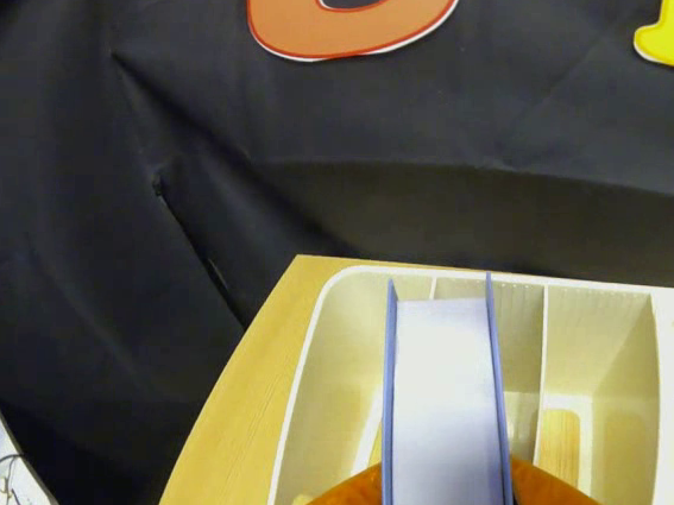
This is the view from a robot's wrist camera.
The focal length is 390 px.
Tell me how far into the scene the light wooden table at (x=218, y=441) sits, measured from the camera. I need it in m. A rough figure will do. Leave out the unit.
0.39
please estimate depth for the spot at pixel (x=396, y=424)
I need it in m. A rough figure will do. Leave out the unit.
0.11
Need depth of the spot at pixel (x=240, y=460) from the camera. I need it in m. A rough figure will do. Leave out the unit.
0.36
What's the range from the camera to the spot at pixel (x=566, y=146)? I need it in m. A rough figure will do. Leave out the unit.
0.34
Which has more distance from the camera: the spot at pixel (x=183, y=225) or the spot at pixel (x=636, y=185)?
spot at pixel (x=183, y=225)
Which one is farther, camera-wise: the spot at pixel (x=546, y=483) or the spot at pixel (x=243, y=52)?
spot at pixel (x=243, y=52)
The spot at pixel (x=636, y=185) and the spot at pixel (x=396, y=424): distance? I need it in m. A rough figure will do. Leave out the unit.
0.40
How far apart are the spot at pixel (x=240, y=460) and the light wooden table at (x=218, y=441) in real space, point to point? I need it in m. A rough figure will do. Leave out the unit.
0.04
